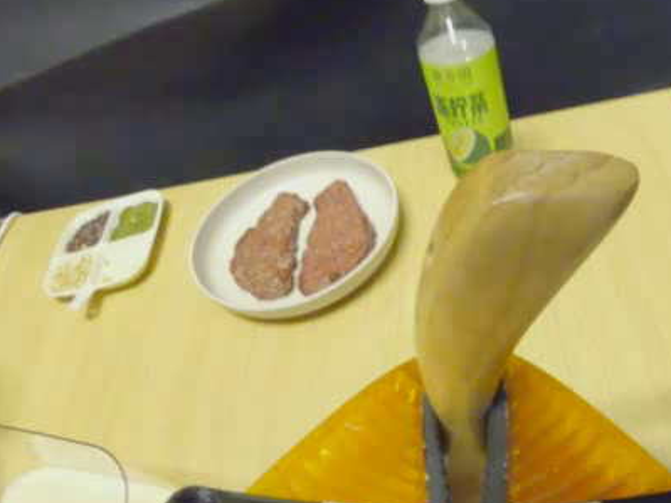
Compare the depth of the pale wooden spoon located at (x=508, y=273) and the surface at (x=459, y=394); which is closer to the camera?
Answer: the pale wooden spoon located at (x=508, y=273)
The surface at (x=379, y=502) to the pale wooden spoon located at (x=508, y=273), how far?
Answer: 2.1 inches
I'm trying to figure out if the surface at (x=379, y=502) or the surface at (x=71, y=116) is closer to the camera. Which?
Answer: the surface at (x=379, y=502)
Tell me if the surface at (x=76, y=295) is nearer to the camera than 10 inches.
Answer: no
What distance is there between the surface at (x=71, y=116) and the surface at (x=76, y=295)?
Answer: 13.2 inches
